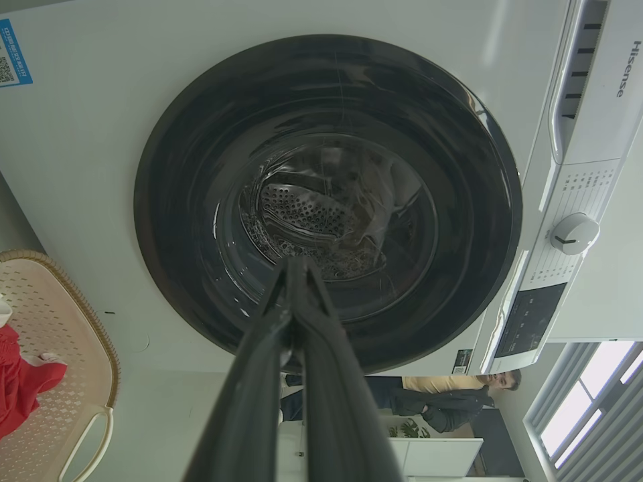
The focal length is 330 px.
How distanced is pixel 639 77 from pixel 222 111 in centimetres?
45.5

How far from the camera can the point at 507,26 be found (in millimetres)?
326

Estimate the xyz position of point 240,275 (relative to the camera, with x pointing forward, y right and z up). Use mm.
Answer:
(489, -124, -53)

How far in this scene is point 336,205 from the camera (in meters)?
0.47

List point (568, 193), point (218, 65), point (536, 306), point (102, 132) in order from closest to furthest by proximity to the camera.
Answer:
point (218, 65) → point (102, 132) → point (568, 193) → point (536, 306)

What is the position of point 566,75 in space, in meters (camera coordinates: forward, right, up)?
(0.349, 0.249, 0.168)

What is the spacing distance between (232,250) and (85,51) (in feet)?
0.96

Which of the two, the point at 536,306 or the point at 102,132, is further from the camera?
the point at 536,306

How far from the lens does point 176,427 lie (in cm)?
97.6

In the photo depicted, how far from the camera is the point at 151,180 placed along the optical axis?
1.218ft

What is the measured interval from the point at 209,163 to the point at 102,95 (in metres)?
0.14

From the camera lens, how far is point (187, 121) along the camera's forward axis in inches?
13.69

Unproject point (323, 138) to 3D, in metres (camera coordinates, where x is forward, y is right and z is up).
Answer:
(0.379, 0.002, 0.117)

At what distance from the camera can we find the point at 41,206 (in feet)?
1.39

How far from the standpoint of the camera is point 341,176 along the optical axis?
1.418 feet

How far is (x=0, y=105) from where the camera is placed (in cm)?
35.9

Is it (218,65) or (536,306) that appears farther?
(536,306)

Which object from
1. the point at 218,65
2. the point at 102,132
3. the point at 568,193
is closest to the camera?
the point at 218,65

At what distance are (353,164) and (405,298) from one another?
211mm

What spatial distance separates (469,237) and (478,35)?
0.699 feet

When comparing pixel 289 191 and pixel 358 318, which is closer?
pixel 289 191

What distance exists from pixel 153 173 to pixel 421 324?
0.42m

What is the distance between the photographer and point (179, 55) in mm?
339
